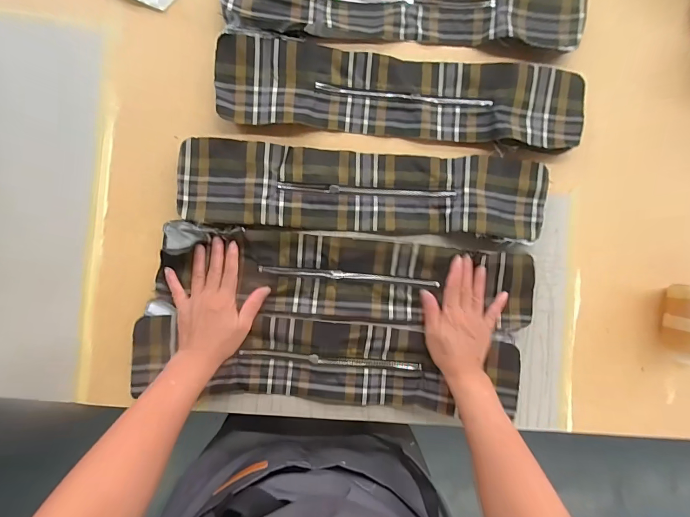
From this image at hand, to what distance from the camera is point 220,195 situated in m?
0.498

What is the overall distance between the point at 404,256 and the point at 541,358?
0.267 metres

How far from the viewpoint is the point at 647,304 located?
22.26 inches

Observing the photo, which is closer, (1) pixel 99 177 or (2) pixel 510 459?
(2) pixel 510 459

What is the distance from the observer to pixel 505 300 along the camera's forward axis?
52.5cm

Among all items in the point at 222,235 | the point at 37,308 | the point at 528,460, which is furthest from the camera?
the point at 37,308

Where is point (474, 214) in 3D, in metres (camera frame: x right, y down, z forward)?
(0.185, -0.063, 0.509)

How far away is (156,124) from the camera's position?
51.4 cm

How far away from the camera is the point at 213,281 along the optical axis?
49.6 cm

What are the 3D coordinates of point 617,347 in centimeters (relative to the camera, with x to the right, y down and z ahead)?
(44.1, 14.4, 57.8)

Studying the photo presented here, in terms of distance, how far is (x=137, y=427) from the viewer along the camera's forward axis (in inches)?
13.70

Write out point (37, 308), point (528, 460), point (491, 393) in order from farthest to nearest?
point (37, 308) > point (491, 393) > point (528, 460)

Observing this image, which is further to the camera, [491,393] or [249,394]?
[249,394]

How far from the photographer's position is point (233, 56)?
493 millimetres

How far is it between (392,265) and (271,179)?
0.213 metres

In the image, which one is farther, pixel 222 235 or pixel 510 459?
pixel 222 235

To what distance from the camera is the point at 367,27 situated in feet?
1.708

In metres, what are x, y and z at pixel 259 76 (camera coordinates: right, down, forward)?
(-0.120, -0.258, 0.504)

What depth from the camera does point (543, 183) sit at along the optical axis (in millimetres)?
522

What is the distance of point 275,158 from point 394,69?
22.3 cm

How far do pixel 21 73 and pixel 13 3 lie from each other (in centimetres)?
9.2

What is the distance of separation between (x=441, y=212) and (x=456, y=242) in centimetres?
5.2

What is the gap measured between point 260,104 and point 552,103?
42.4 cm
